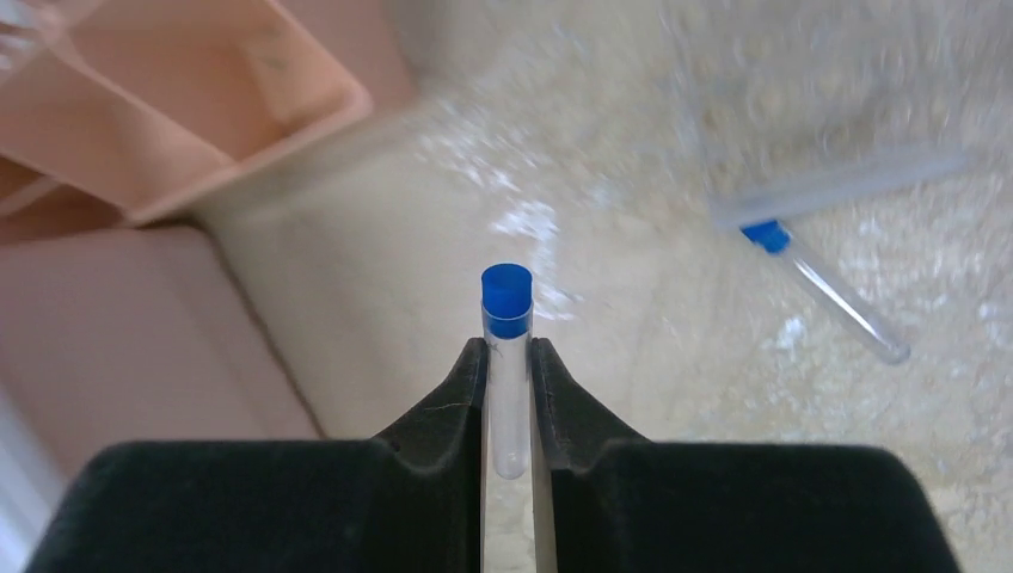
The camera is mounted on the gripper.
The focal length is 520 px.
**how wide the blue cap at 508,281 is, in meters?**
It measures about 0.012 meters.

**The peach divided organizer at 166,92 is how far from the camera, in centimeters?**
About 21.4 centimeters.

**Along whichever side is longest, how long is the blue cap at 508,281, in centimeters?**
It's about 1.9 centimeters long.

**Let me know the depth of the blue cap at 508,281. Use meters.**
The blue cap at 508,281 sits about 0.128 meters away.

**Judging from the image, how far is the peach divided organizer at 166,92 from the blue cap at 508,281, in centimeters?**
That's roughly 18.6 centimeters.

